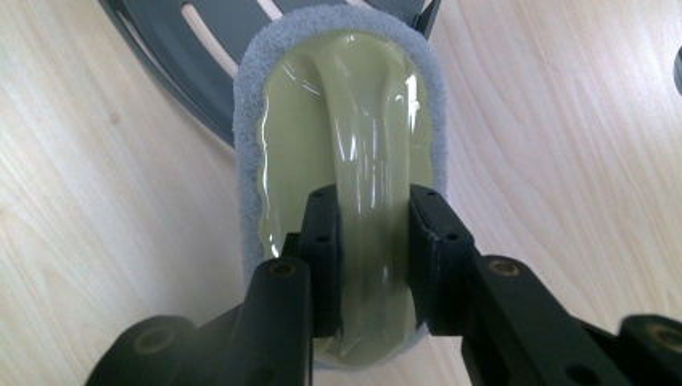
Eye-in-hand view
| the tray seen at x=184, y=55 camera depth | 7.9 in |
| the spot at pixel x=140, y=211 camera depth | 8.3 in |
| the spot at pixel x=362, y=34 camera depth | 3.9 in |
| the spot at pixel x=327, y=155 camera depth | 4.3 in |
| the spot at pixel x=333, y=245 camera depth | 3.0 in |
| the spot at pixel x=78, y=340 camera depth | 8.4 in |
